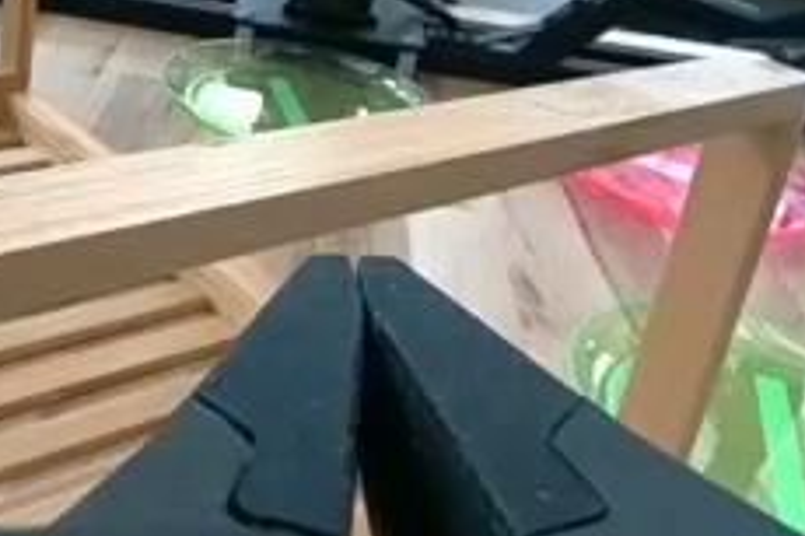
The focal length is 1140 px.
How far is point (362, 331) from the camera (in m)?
0.09
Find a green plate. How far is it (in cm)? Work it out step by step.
Position in the image: (267, 85)
Opposite edges: (169, 89), (418, 89)
Span in the image = 418 - 169 = 249 px
Real span: about 16.0 cm
Depth = focal length * real span / span in the image = 1140 * 16.0 / 249 = 73.3 cm
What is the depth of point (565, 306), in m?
0.50
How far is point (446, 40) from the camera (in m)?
0.76
